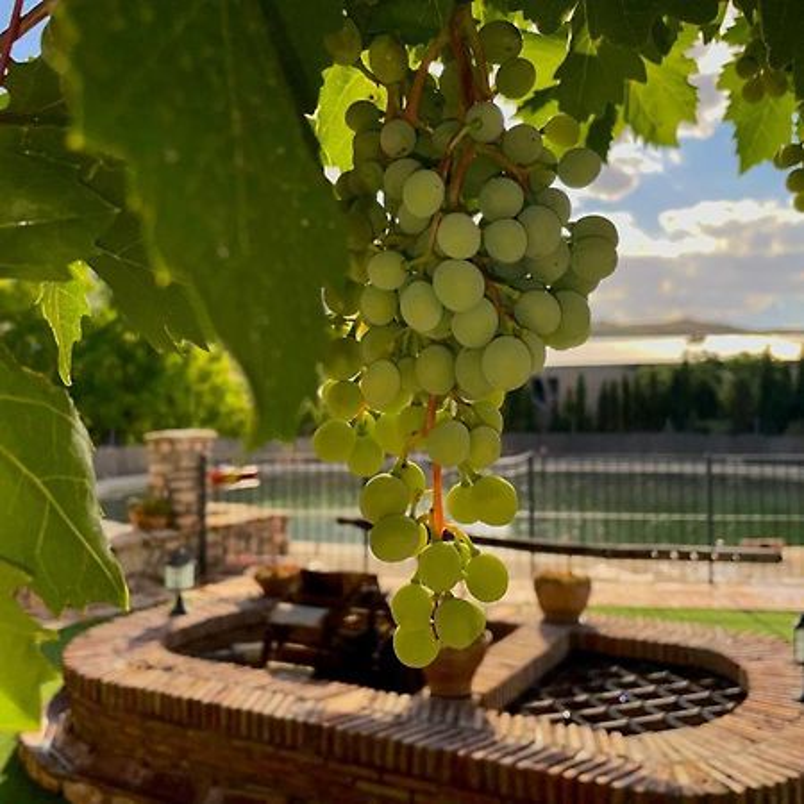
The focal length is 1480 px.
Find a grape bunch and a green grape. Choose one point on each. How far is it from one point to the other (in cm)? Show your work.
Grape bunch: at (447, 306), depth ≈ 45.1 cm
Green grape: at (570, 320), depth ≈ 47.2 cm
Difference across the image ≈ 4.0 cm
Depth difference = 47.2 - 45.1 = 2.1 cm
Straight-line distance = √(difference across the image² + depth difference²) = √(4.0² + 2.1²) = 4.5 cm
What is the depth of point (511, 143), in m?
0.472
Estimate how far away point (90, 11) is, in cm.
34.5
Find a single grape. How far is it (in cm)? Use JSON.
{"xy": [506, 363], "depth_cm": 44.9}
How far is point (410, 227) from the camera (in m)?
0.463
